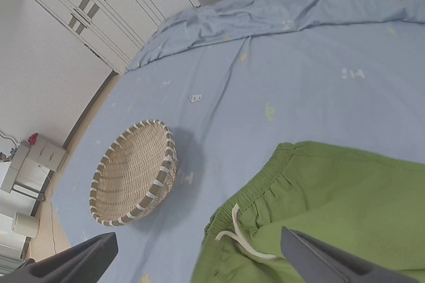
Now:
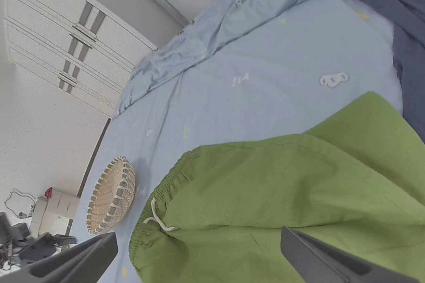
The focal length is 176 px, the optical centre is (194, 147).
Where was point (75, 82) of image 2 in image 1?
[88, 22]
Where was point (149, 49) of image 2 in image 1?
[189, 4]
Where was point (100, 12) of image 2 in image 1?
out of view
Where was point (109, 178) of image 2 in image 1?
[127, 145]
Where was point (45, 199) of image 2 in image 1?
[28, 145]
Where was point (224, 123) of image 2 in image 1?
[337, 121]
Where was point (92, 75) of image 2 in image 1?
[110, 18]
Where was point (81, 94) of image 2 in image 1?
[92, 37]
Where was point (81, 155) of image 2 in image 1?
[75, 105]
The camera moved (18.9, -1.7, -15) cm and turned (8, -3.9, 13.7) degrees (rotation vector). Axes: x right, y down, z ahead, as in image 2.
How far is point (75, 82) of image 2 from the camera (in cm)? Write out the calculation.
Match in image 1: (88, 22)
Lens distortion: too large to triangulate
Estimated depth ≈ 176.7 cm
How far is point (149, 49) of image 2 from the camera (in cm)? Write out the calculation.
Match in image 1: (189, 4)
Lens distortion: too large to triangulate
Estimated depth ≈ 128.6 cm
